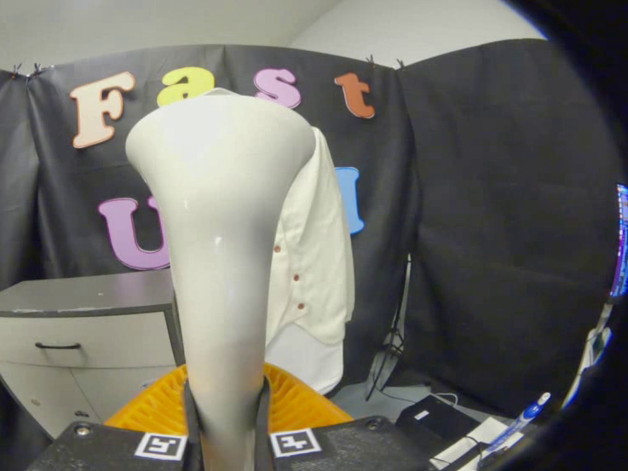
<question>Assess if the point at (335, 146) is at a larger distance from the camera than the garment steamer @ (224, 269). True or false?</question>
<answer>true</answer>
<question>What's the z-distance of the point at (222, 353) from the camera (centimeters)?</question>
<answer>Approximately 9.0 centimeters.</answer>
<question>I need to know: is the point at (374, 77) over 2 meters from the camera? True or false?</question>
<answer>false</answer>
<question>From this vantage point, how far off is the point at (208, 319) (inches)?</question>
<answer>The camera is 3.5 inches from the point at (208, 319).</answer>
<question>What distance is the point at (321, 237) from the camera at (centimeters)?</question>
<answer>63.3 centimeters, roughly.</answer>
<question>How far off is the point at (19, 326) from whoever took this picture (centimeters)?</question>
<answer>Its depth is about 27.8 centimeters.</answer>
